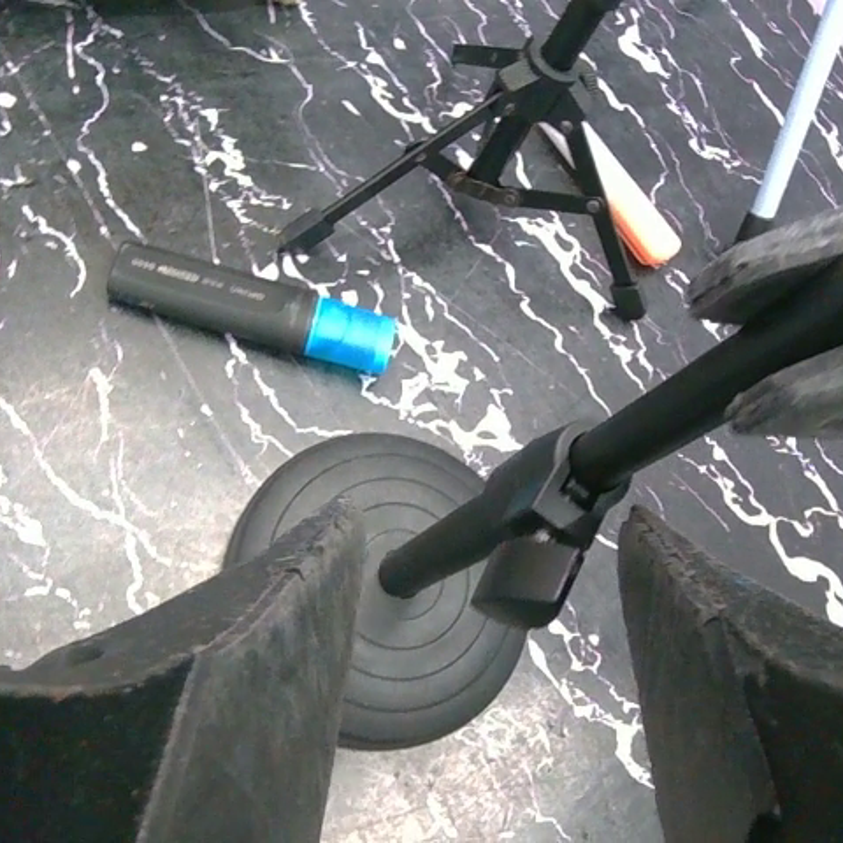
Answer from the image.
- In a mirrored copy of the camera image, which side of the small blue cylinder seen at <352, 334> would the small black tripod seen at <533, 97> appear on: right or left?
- Left.
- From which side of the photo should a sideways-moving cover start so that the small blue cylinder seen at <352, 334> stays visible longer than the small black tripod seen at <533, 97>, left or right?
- Right.
